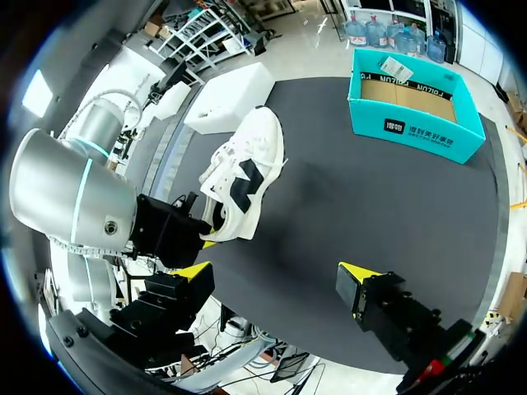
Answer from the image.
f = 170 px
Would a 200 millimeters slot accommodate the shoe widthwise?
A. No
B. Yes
B.

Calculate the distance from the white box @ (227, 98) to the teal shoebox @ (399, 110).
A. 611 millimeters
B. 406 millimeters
A.

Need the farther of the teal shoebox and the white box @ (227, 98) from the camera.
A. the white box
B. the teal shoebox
A.

